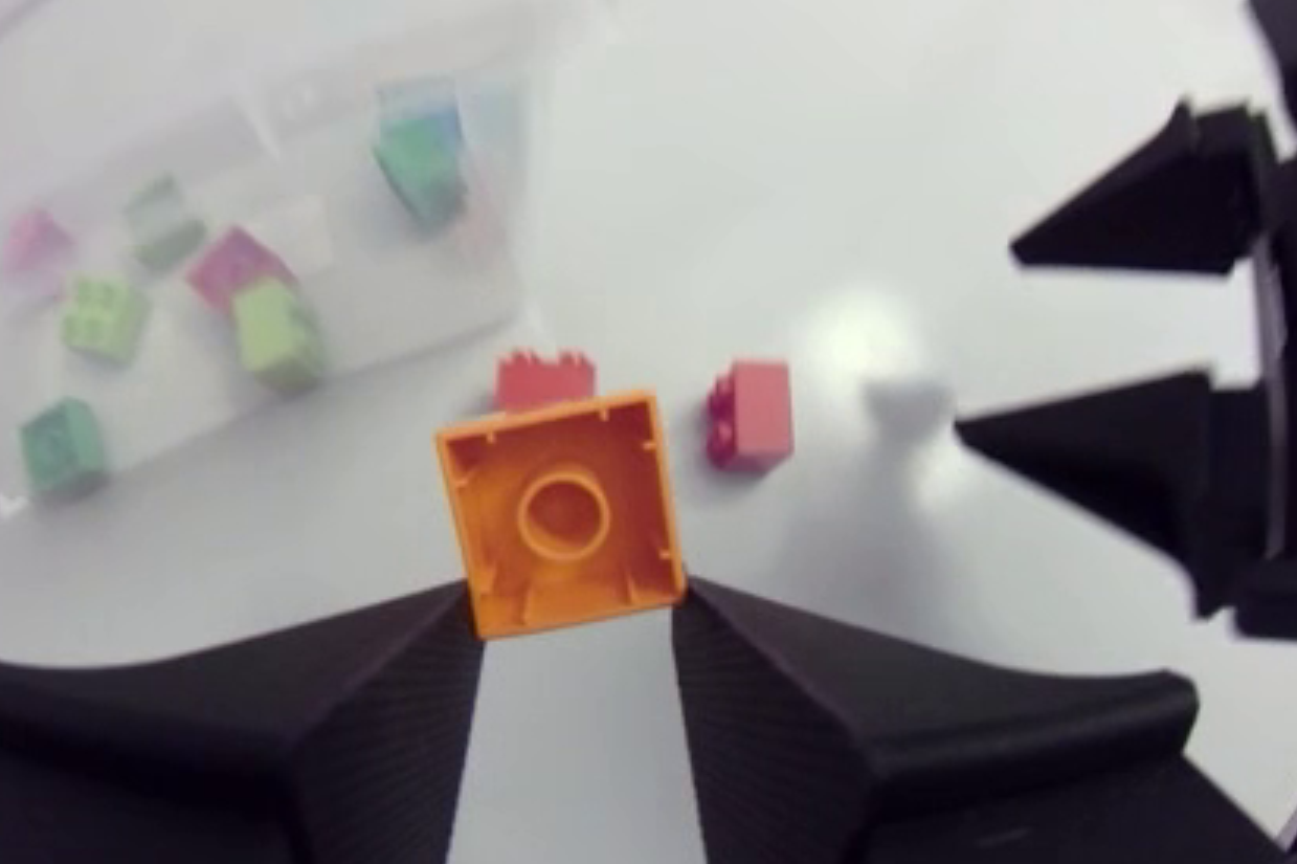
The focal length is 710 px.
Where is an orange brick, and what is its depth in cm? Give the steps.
Position in the image: (554, 472)
Endpoints: (543, 410), (585, 620)
Size in the image = √((585 - 543)² + (620 - 410)²) = 214 px
Real size ≈ 3.2 cm
Distance = focal length · real size / size in the image = 710 · 3.2 / 214 = 10.6 cm
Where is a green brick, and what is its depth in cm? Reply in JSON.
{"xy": [58, 438], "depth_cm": 21.7}
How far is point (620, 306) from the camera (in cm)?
26.7
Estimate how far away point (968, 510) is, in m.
0.24
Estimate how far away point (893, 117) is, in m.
0.29
